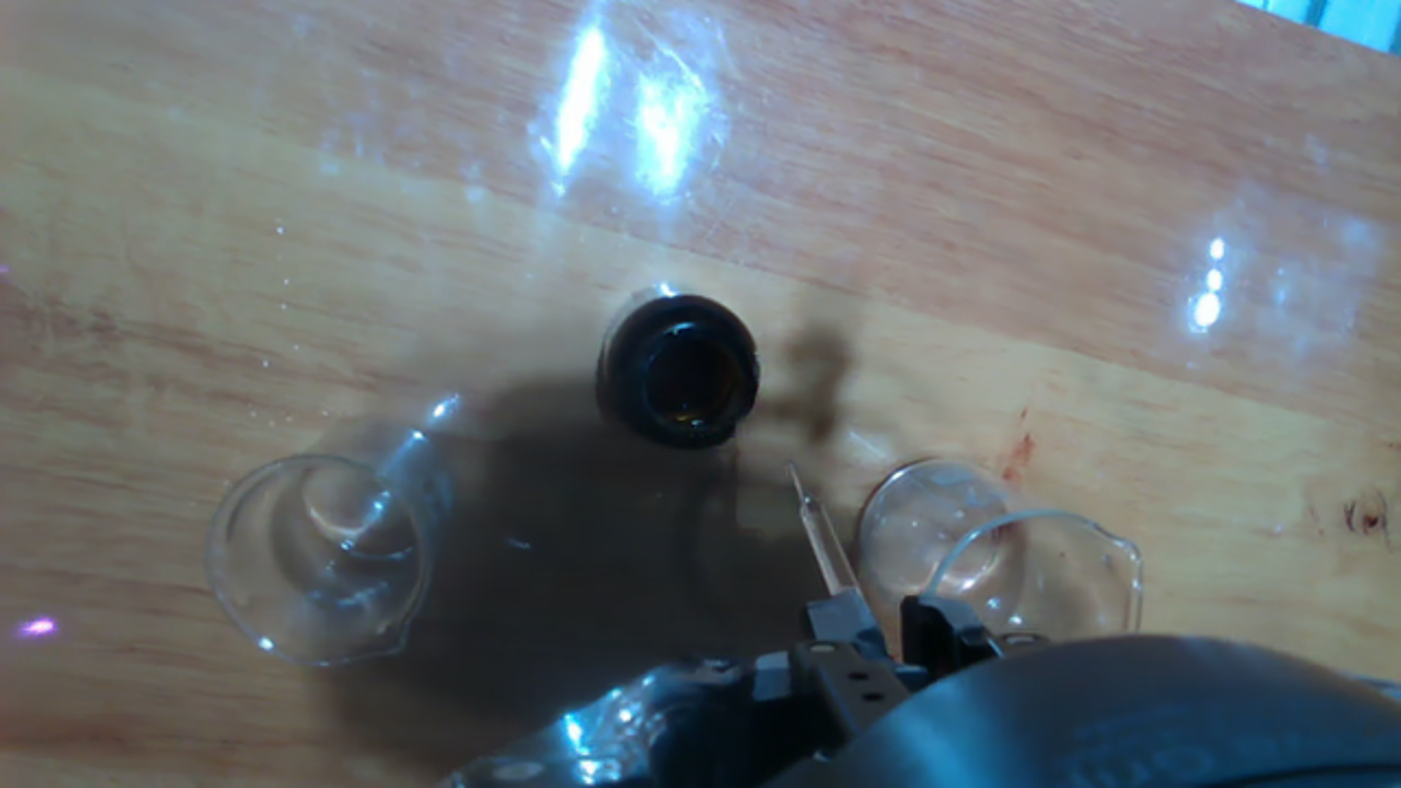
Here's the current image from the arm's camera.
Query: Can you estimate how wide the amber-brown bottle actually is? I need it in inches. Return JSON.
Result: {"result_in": 2.2}
